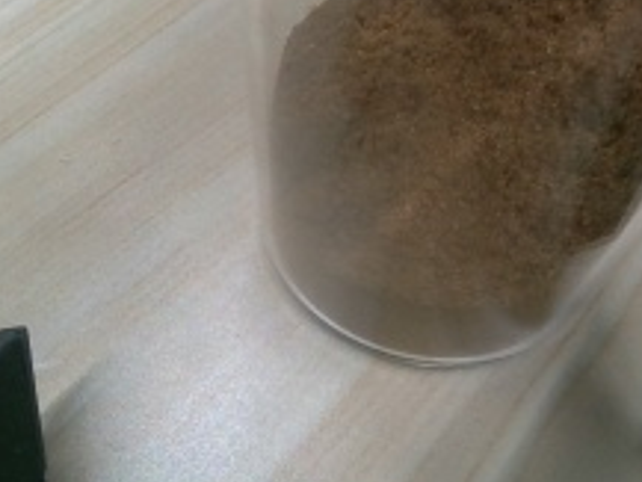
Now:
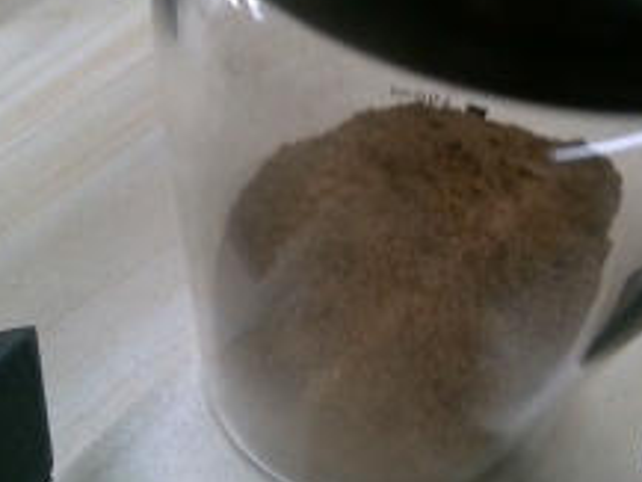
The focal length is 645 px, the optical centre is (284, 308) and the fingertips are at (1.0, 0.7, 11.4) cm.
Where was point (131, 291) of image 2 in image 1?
[183, 161]
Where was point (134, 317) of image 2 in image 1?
[188, 186]
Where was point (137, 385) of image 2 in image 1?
[194, 252]
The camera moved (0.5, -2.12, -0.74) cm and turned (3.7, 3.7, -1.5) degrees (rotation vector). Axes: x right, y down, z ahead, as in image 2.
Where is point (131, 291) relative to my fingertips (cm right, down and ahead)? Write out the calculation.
In image 1: (183, 161)
Lens distortion: small
With the camera's turn undone = (183, 161) rotated by (-3.7, -3.7, 1.5) degrees = (145, 200)
Disparity in y = 200 - 291 = -91 px
Pixels from centre = 200 - 308 = -108 px
Depth = (focal length × move down - pixels from centre × move ahead) / disparity = (645 × (-2.12) - (-108) × (-0.74)) / (-91) = (-1367.4 - 79.92) / (-91) = -1447.32 / (-91) = 15.9 cm
Right of the camera = (x - centre x) × depth / focal length = (131 - 284) × 15.9 / 645 = -3.8 cm
Down from the camera = (y - centre y) × depth / focal length = (291 - 308) × 15.9 / 645 = -0.4 cm
From the fingertips = (right, down, depth) - fingertips = (-3.8, -0.4, 15.9) - (1.0, 0.7, 11.4) = (-4.8, -1.1, 4.5) cm
If I closed now, would that point be between the fingertips? no
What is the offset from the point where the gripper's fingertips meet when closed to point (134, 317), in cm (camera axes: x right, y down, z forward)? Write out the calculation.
In image 1: (188, 186)
Lens distortion: small
With the camera's turn undone = (188, 186) rotated by (-3.7, -3.7, 1.5) degrees = (149, 225)
Disparity in y = 225 - 317 = -92 px
Pixels from centre = 225 - 308 = -83 px
Depth = (focal length × move down - pixels from centre × move ahead) / disparity = (645 × (-2.12) - (-83) × (-0.74)) / (-92) = (-1367.4 - 61.42) / (-92) = -1428.82 / (-92) = 15.5 cm
Right of the camera = (x - centre x) × depth / focal length = (134 - 284) × 15.5 / 645 = -3.6 cm
Down from the camera = (y - centre y) × depth / focal length = (317 - 308) × 15.5 / 645 = 0.2 cm
From the fingertips = (right, down, depth) - fingertips = (-3.6, 0.2, 15.5) - (1.0, 0.7, 11.4) = (-4.6, -0.5, 4.1) cm
If I closed now, would that point be between the fingertips? no
